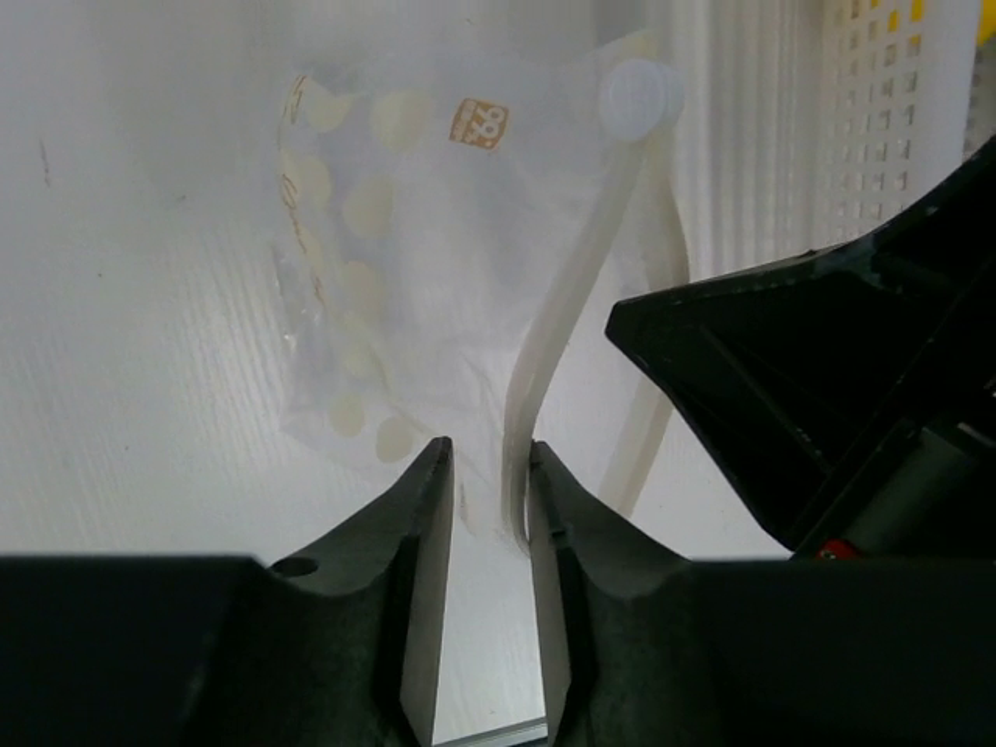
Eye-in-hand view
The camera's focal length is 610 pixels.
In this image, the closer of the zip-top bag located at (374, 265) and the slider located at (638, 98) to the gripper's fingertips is the zip-top bag.
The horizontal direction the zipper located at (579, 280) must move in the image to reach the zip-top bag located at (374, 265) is left.
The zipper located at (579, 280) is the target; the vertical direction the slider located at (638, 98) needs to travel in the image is down.
